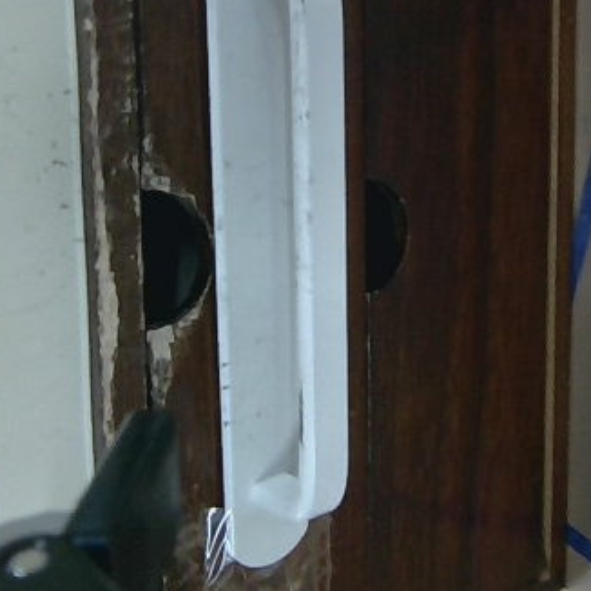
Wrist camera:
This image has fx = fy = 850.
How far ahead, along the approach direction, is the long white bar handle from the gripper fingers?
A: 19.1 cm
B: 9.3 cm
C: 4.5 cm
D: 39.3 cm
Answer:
B
